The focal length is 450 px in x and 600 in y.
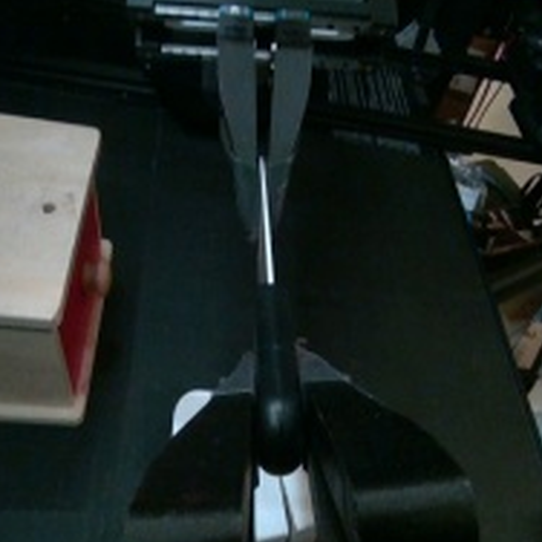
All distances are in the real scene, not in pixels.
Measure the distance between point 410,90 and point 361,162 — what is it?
19.7 centimetres

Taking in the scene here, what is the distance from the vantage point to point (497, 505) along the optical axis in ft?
1.302

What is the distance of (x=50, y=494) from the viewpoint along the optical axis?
1.108 feet

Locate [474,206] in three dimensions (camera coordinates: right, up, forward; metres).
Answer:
(0.376, 0.089, 0.844)

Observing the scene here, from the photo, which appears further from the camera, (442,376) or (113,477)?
(442,376)

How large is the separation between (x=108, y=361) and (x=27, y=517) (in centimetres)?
11.3

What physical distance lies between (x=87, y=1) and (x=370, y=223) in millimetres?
498

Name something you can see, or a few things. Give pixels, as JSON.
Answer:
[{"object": "cleaver", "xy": [269, 246]}]

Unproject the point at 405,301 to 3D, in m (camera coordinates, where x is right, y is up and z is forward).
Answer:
(0.147, -0.025, 0.497)

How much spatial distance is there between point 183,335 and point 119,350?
0.058 metres

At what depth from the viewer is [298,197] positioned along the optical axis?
0.553 m

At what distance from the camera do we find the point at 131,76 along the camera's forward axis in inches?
23.74

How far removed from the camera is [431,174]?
2.038 feet

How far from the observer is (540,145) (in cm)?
68.1

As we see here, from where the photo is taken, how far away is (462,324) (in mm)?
496

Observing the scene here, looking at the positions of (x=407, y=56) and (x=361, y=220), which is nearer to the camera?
(x=361, y=220)

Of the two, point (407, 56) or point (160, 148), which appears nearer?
point (160, 148)

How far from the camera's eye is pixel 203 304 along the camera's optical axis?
44.8 cm
